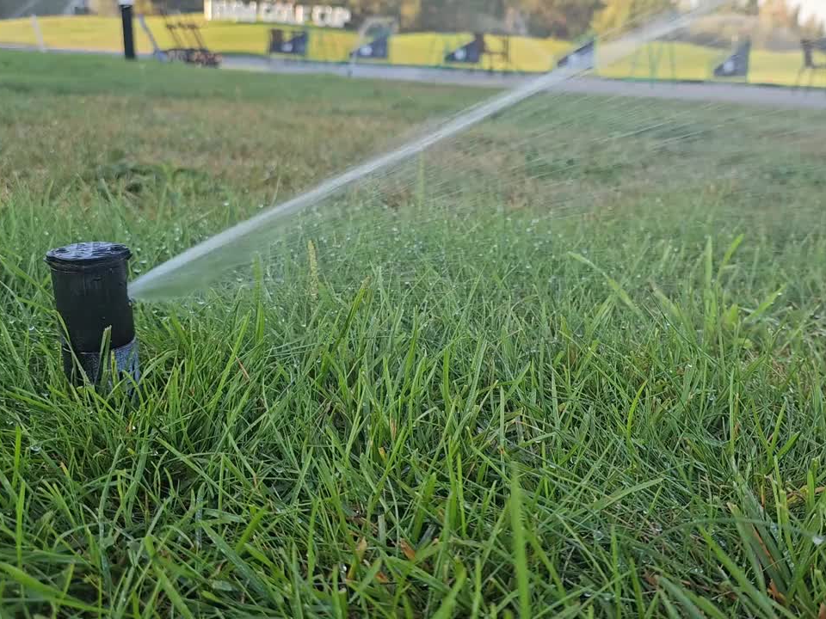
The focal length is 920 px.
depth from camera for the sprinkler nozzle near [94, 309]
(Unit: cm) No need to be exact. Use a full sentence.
The sprinkler nozzle near [94, 309] appears at a camera distance of 46 cm.

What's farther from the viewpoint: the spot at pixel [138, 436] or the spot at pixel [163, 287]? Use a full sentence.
Comparing the spot at pixel [138, 436] with the spot at pixel [163, 287], the object at greater depth is the spot at pixel [163, 287].

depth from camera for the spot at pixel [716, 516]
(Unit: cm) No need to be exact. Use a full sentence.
The spot at pixel [716, 516] is at a depth of 44 cm.

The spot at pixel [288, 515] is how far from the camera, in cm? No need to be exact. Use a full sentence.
The camera is separated from the spot at pixel [288, 515] by 42 cm.

